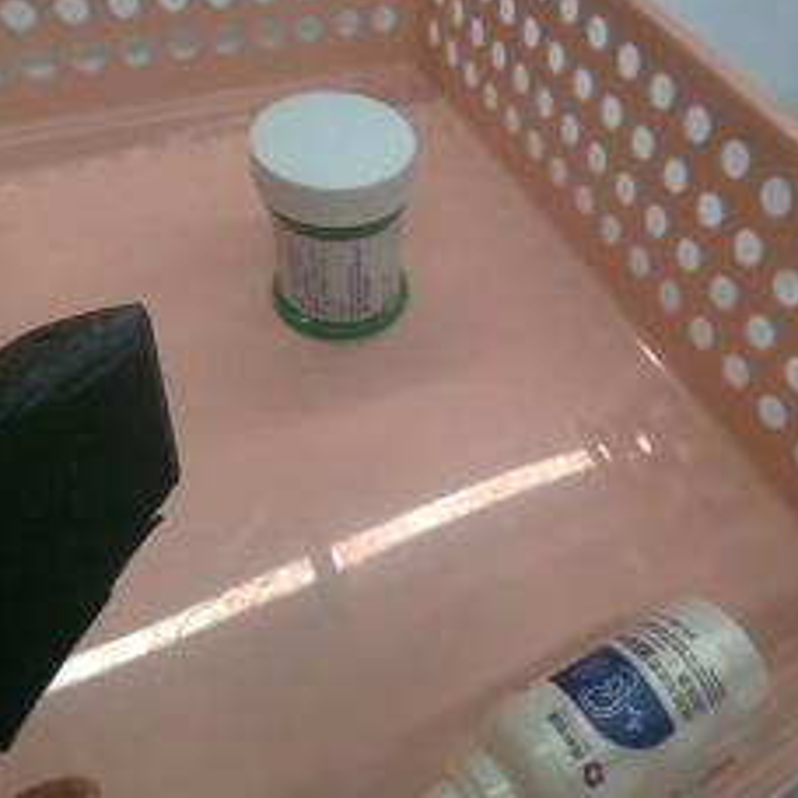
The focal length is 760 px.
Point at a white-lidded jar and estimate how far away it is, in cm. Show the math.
Pixel: (334, 141)
Edges: (332, 92), (332, 337)
Span in the image = 337 - 92 = 245 px
Real span ≈ 6.5 cm
Distance = focal length · real span / span in the image = 760 · 6.5 / 245 = 20.2 cm
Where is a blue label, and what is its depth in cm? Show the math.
Pixel: (600, 684)
Edges: (582, 659), (655, 744)
Span in the image = √((655 - 582)² + (744 - 659)²) = 112 px
Real span ≈ 2.0 cm
Distance = focal length · real span / span in the image = 760 · 2.0 / 112 = 13.6 cm
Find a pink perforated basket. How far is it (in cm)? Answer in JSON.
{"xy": [617, 439], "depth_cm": 21.1}
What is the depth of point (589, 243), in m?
0.24
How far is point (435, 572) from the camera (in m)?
0.18
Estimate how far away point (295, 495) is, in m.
0.19
